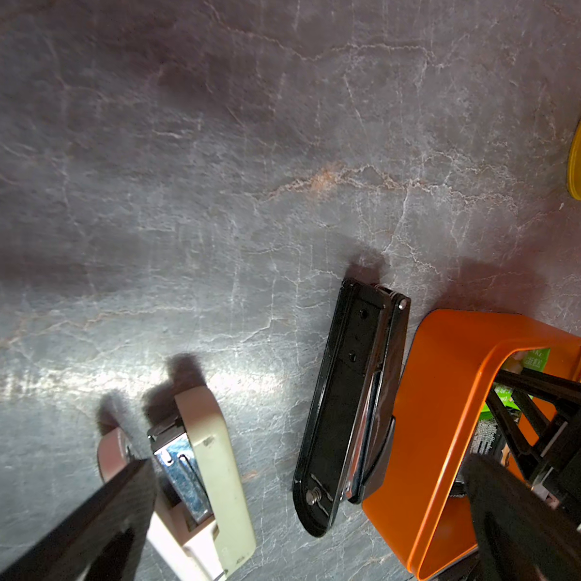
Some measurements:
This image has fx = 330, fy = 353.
- For the long black metal stapler and the green packet, which is farther from the camera?
A: the green packet
B: the long black metal stapler
- A
- Sanity check: how long is the long black metal stapler really?
A: 3.7 centimeters
B: 7.2 centimeters
C: 1.9 centimeters
D: 14.1 centimeters
- D
- how far between the green packet at pixel (535, 359) and the long black metal stapler at pixel (342, 465)
A: 5.7 centimeters
B: 11.2 centimeters
C: 21.9 centimeters
- C
